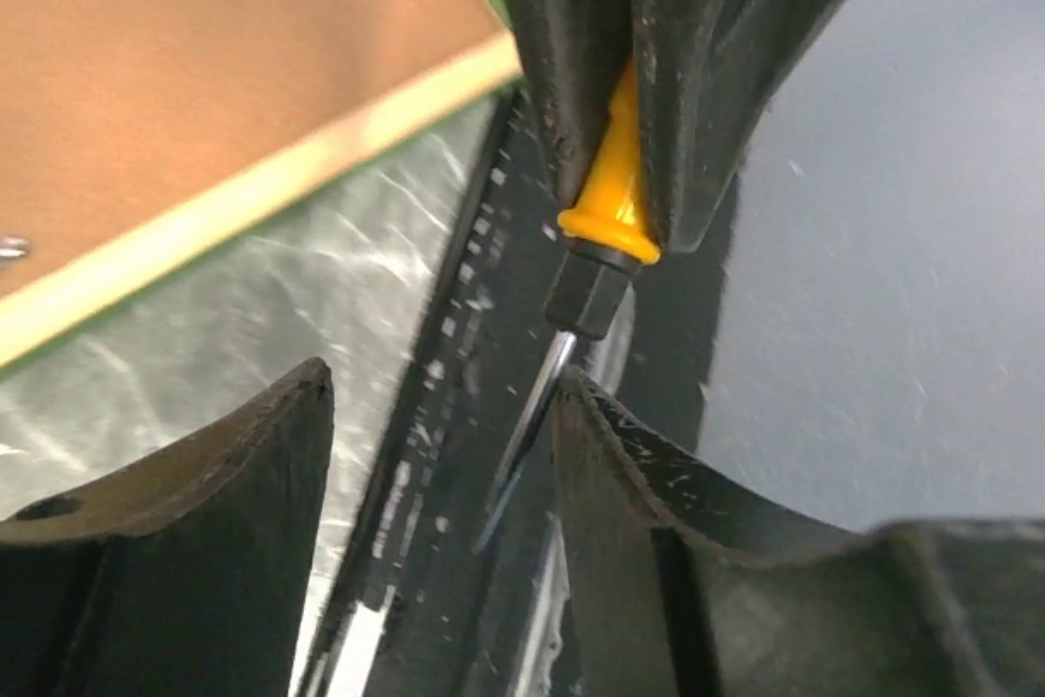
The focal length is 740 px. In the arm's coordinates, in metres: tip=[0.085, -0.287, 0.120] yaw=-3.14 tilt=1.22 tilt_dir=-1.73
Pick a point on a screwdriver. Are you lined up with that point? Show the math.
Screwdriver: pixel (604, 225)
Where the gripper would land if it went straight down: (330, 427)
Gap right in the image ≈ 0.012 m
Gap up in the image ≈ 0.020 m
Image right, in the arm's axes = (cos(yaw), sin(yaw)) = (cos(-3.14), sin(-3.14)) = (-1.000, -0.002)
Image up, in the arm's axes = (-sin(yaw), cos(yaw)) = (0.002, -1.000)
Move = gap right × image right + gap up × image up = 0.012 × (-1.000, -0.002) + 0.020 × (0.002, -1.000) = (-0.012, -0.020) m
New position = tip + move = (0.085, -0.287) + (-0.012, -0.020) = (0.073, -0.307) m
Length of the move = √((-0.012)² + (-0.020)²) = 0.023 m
Lined up (within 0.02 m)? 0.023 ≥ 0.02, so no
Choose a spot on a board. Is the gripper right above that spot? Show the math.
Board: pixel (78, 62)
Where the gripper would land if it went straight down: (330, 427)
Gap right in the image ≈ -0.087 m
Gap up in the image ≈ 0.104 m
Image right, in the arm's axes = (cos(yaw), sin(yaw)) = (cos(-3.14), sin(-3.14)) = (-1.000, -0.002)
Image up, in the arm's axes = (-sin(yaw), cos(yaw)) = (0.002, -1.000)
Move = gap right × image right + gap up × image up = -0.087 × (-1.000, -0.002) + 0.104 × (0.002, -1.000) = (0.087, -0.104) m
New position = tip + move = (0.085, -0.287) + (0.087, -0.104) = (0.172, -0.391) m
Length of the move = √(0.087² + (-0.104)²) = 0.136 m
Lined up (within 0.02 m)? 0.136 ≥ 0.02, so no
